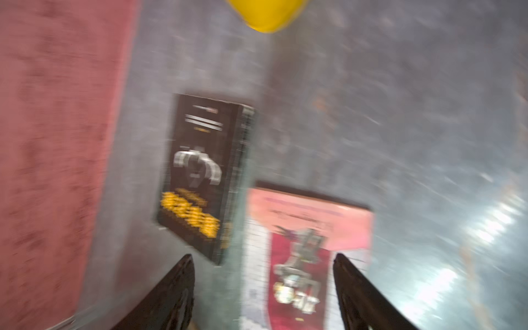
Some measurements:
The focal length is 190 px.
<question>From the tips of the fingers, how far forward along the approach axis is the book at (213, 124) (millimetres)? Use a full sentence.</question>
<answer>The remaining forward travel before the fingers are even with the book at (213, 124) is 194 millimetres.</answer>
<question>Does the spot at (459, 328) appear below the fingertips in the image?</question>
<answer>Yes.</answer>
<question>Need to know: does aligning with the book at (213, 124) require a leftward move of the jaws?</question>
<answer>Yes.</answer>
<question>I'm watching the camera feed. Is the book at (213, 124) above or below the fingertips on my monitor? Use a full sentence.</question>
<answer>In the picture, the book at (213, 124) is above the fingertips.</answer>
